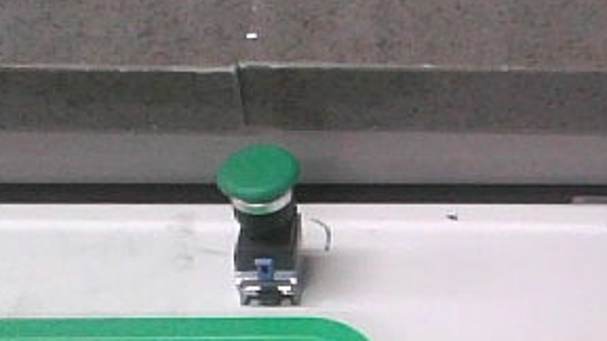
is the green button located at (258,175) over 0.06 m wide nope
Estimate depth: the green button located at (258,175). about 0.487 m
